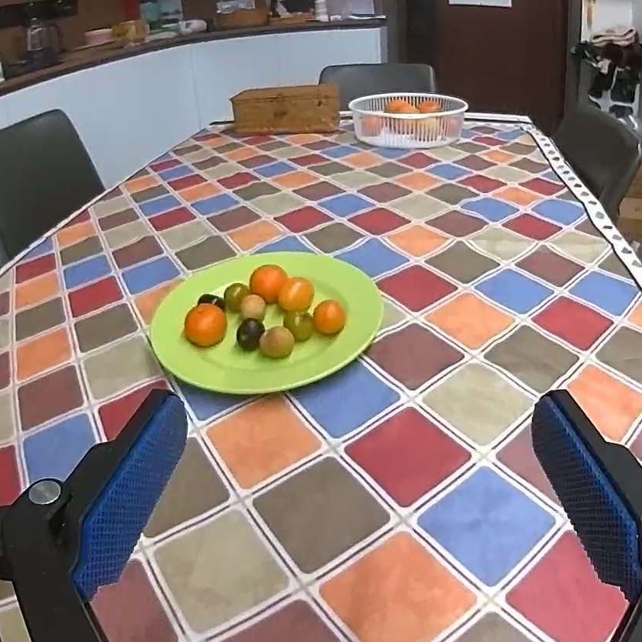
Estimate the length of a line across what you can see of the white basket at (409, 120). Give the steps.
Physical span ~ 23.9 cm
Edge pixels: (351, 121), (465, 119)
Apparent span = sqrt((465 - 351)**2 + (121 - 119)**2) = 114 px
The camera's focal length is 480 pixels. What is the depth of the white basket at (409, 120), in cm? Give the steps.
Depth = focal length * physical span / apparent span = 480 * 23.9 / 114 = 100.6 cm
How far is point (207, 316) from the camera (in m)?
0.410
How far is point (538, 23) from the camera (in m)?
2.188
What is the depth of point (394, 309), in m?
0.469
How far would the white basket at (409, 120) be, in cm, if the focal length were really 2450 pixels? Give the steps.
Depth = focal length * physical span / apparent span = 2450 * 23.9 / 114 = 513.6 cm
